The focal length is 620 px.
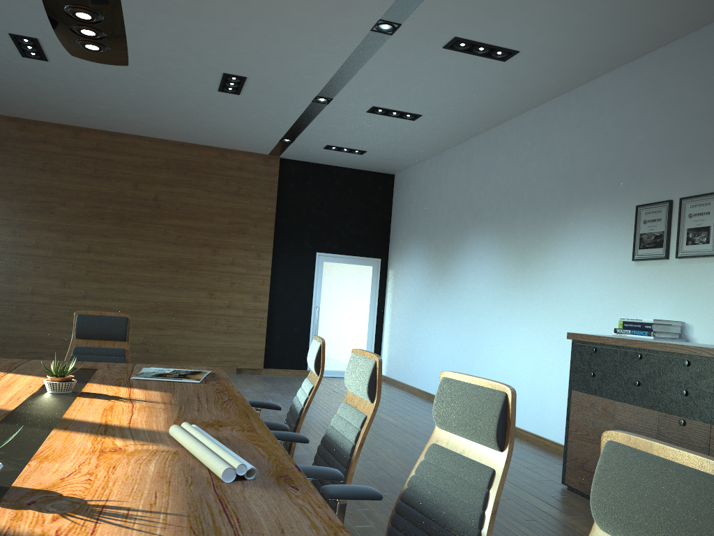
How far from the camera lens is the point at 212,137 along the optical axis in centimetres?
958

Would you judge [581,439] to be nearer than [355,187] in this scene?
Yes

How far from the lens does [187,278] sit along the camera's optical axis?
10041 millimetres

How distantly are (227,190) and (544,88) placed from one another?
560 centimetres

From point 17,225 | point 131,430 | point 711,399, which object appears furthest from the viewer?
point 17,225

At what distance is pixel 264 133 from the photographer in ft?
29.8

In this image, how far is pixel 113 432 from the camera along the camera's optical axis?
2256 mm

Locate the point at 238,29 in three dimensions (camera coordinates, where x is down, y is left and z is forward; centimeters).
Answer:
(-241, 107, 558)

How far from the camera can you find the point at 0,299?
922 cm

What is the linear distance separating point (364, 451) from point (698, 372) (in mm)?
2884

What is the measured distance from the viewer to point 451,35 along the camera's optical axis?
537cm

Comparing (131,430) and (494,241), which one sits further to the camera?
(494,241)

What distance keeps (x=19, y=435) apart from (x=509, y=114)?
6.56 metres

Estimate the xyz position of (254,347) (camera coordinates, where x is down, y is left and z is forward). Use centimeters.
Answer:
(85, 172, 1039)

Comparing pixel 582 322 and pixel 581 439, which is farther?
pixel 582 322

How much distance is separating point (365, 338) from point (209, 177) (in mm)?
3867

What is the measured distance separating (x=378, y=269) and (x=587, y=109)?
18.1 ft

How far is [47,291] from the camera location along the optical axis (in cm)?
942

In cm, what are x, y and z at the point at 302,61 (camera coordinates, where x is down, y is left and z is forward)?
(-236, 54, 620)

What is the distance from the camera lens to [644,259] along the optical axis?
5.23 meters

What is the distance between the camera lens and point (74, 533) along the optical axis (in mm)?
1324

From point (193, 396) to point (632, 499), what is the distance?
240 centimetres

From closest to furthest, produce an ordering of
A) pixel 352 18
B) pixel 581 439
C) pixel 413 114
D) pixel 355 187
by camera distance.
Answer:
1. pixel 581 439
2. pixel 352 18
3. pixel 413 114
4. pixel 355 187
